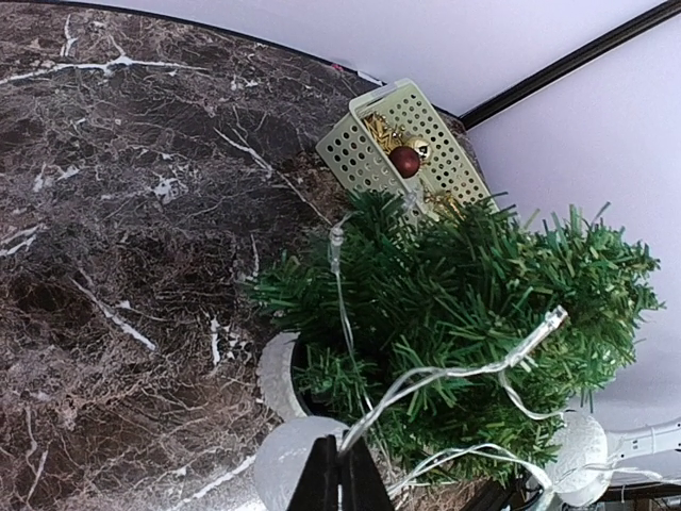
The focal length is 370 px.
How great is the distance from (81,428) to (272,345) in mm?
172

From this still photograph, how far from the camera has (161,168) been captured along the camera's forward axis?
12.11 inches

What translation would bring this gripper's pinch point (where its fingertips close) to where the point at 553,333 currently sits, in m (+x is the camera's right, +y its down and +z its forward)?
(0.082, -0.025, 0.027)

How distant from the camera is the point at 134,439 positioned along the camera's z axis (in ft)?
0.735

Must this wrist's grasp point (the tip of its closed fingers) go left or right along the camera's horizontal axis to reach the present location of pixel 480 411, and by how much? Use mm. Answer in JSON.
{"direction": "right", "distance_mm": 67}

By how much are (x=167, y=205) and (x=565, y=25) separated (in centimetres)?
78.8

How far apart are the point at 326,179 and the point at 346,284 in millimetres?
279

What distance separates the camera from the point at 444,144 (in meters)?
0.542

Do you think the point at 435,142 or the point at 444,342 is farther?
the point at 435,142

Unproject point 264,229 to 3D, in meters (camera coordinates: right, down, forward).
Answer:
(-0.067, -0.027, 0.362)

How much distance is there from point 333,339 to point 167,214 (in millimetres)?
204

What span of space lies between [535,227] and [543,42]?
0.425m

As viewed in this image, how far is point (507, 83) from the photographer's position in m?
0.734

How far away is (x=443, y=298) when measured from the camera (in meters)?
0.147

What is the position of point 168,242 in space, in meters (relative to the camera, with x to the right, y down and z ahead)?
(-0.140, -0.012, 0.293)

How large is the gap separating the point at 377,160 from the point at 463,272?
277 mm

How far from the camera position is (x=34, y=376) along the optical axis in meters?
0.191

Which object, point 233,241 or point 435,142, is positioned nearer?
point 233,241

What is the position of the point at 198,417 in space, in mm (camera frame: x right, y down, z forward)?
(-107, 130, 262)

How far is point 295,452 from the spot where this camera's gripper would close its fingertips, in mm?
39

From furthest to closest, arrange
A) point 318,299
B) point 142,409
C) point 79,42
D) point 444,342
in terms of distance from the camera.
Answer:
point 79,42
point 142,409
point 318,299
point 444,342

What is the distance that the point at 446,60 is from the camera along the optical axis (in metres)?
0.624

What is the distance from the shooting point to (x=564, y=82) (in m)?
0.672

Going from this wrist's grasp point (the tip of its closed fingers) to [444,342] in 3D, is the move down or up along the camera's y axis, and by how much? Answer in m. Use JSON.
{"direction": "up", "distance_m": 0.019}

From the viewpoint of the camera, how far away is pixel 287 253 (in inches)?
14.57

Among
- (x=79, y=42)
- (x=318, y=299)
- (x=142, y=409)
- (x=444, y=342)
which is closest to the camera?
(x=444, y=342)

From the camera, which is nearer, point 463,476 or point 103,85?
point 463,476
